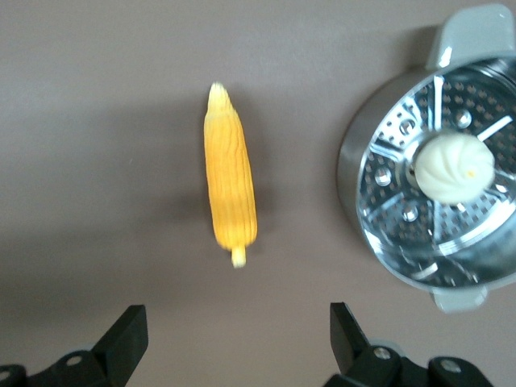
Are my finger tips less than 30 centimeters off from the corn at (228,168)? yes
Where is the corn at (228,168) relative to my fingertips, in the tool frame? 2.0 centimeters to the left, then 6.7 centimeters up, then 17.4 centimeters forward
